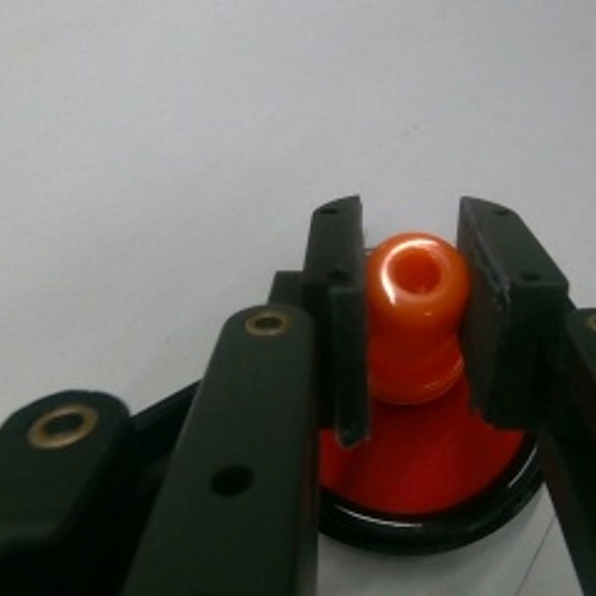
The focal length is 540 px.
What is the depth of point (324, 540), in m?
0.11
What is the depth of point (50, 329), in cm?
12.7
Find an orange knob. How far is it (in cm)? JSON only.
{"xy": [418, 269], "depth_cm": 9.8}
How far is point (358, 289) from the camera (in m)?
0.07
